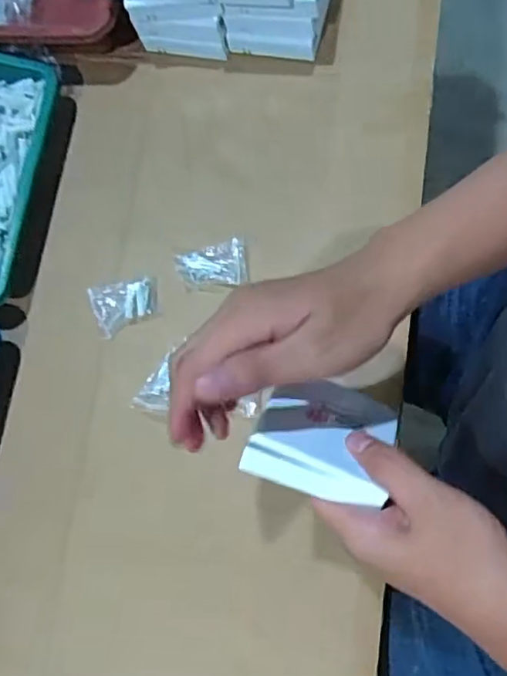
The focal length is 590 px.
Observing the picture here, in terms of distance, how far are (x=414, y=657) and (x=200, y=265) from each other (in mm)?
371

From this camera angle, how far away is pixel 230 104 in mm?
577

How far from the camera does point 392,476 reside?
31.5cm

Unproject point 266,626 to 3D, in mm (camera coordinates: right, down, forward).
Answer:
(11, 231, 455)

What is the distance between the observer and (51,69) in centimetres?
59.4

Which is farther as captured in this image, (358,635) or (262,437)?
(358,635)

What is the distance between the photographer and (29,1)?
0.64 meters

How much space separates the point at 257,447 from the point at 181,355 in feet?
0.21

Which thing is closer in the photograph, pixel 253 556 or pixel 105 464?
pixel 253 556

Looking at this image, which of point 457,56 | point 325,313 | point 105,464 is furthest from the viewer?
point 457,56

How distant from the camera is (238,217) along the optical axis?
0.54m

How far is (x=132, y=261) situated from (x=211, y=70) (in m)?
0.20

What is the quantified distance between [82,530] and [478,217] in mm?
406

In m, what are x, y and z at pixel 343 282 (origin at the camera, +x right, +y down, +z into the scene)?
(0.051, -0.030, 0.329)

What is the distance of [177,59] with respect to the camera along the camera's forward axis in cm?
60.1

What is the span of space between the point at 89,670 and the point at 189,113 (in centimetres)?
49.2

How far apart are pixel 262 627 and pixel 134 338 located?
27.0 centimetres

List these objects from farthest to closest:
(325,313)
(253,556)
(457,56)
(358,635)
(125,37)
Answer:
1. (457,56)
2. (125,37)
3. (253,556)
4. (358,635)
5. (325,313)

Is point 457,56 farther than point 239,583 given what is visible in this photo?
Yes

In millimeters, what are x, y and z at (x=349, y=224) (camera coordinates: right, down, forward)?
(86, -97, 519)

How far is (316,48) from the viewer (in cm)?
57.3

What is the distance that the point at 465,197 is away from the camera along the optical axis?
1.103 feet

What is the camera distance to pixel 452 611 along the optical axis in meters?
0.30
